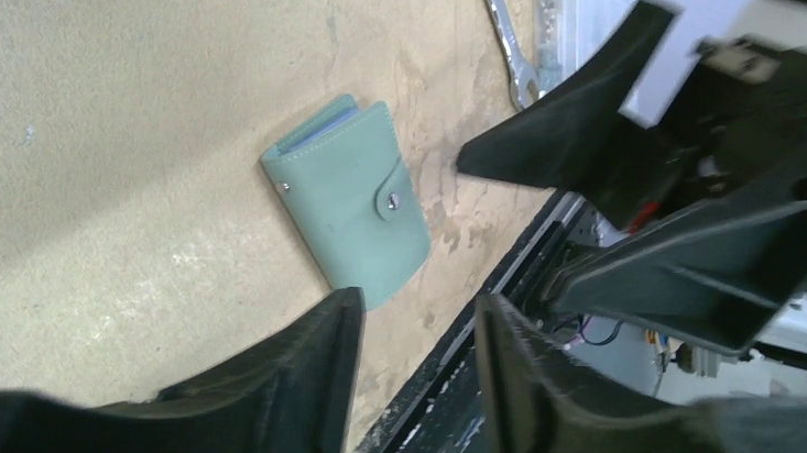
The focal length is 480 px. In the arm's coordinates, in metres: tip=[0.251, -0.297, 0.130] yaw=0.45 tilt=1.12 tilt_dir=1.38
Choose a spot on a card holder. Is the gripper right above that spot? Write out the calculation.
Card holder: at (337, 172)
Going straight down, the gripper lands at: (223, 265)
Offset right in the image ≈ 0.048 m
Offset up in the image ≈ 0.046 m
Image right, in the arm's axes = (cos(yaw), sin(yaw)) = (cos(0.45), sin(0.45)) = (0.900, 0.435)
Image up, in the arm's axes = (-sin(yaw), cos(yaw)) = (-0.435, 0.900)
Move = offset right * image right + offset up * image up = 0.048 * (0.900, 0.435) + 0.046 * (-0.435, 0.900) = (0.023, 0.062) m
Target = tip + move = (0.251, -0.297) + (0.023, 0.062) = (0.274, -0.235) m
Distance to move = sqrt(0.023^2 + 0.062^2) = 0.066 m
Lined up (within 0.02 m)? 0.066 >= 0.02, so no
